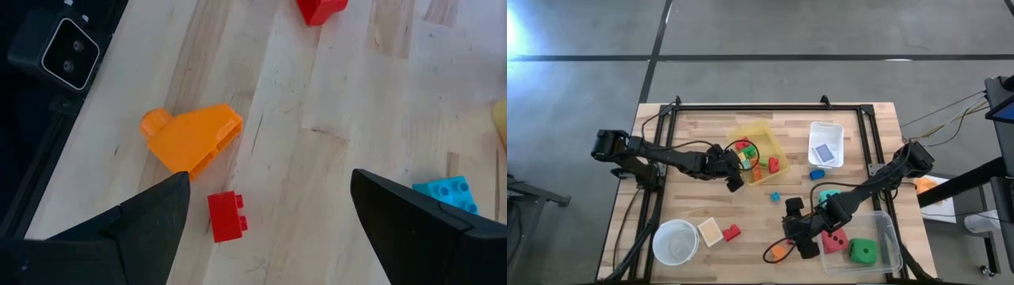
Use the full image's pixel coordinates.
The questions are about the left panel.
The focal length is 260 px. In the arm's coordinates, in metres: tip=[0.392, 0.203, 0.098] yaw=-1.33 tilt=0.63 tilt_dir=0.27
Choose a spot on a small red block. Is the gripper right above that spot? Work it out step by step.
Small red block: at (227, 215)
Going straight down, the gripper lands at: (267, 198)
Offset right in the image ~ -0.029 m
Offset up in the image ~ -0.013 m
Image right, in the arm's axes = (cos(yaw), sin(yaw)) = (cos(-1.33), sin(-1.33)) = (0.238, -0.971)
Image up, in the arm's axes = (-sin(yaw), cos(yaw)) = (0.971, 0.238)
Move = offset right * image right + offset up * image up = -0.029 * (0.238, -0.971) + (-0.013) * (0.971, 0.238) = (-0.020, 0.025) m
New position = tip + move = (0.392, 0.203) + (-0.020, 0.025) = (0.372, 0.228) m
Length of the move = sqrt((-0.020)**2 + 0.025**2) = 0.032 m
Lined up (within 0.02 m)? 0.032 >= 0.02, so no
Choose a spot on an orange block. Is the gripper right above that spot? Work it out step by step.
Orange block: at (192, 136)
Going straight down, the gripper lands at: (267, 198)
Offset right in the image ~ -0.056 m
Offset up in the image ~ 0.041 m
Image right, in the arm's axes = (cos(yaw), sin(yaw)) = (cos(-1.33), sin(-1.33)) = (0.238, -0.971)
Image up, in the arm's axes = (-sin(yaw), cos(yaw)) = (0.971, 0.238)
Move = offset right * image right + offset up * image up = -0.056 * (0.238, -0.971) + 0.041 * (0.971, 0.238) = (0.026, 0.064) m
New position = tip + move = (0.392, 0.203) + (0.026, 0.064) = (0.418, 0.267) m
Length of the move = sqrt(0.026**2 + 0.064**2) = 0.069 m
Lined up (within 0.02 m)? 0.069 >= 0.02, so no
